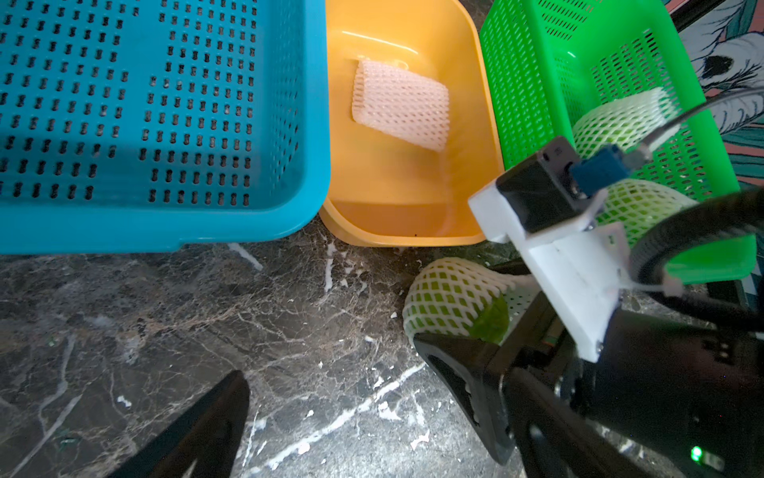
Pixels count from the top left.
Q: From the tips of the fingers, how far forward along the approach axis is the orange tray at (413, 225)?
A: Something like 17.3cm.
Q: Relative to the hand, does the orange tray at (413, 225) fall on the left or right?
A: For the orange tray at (413, 225), it's right.
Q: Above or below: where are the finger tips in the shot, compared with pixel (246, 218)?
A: The finger tips appear below pixel (246, 218) in the shot.
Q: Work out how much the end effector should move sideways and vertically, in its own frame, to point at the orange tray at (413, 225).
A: It's 3.7cm right and 2.4cm down.
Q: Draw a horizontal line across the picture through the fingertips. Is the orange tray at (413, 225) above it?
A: Yes.
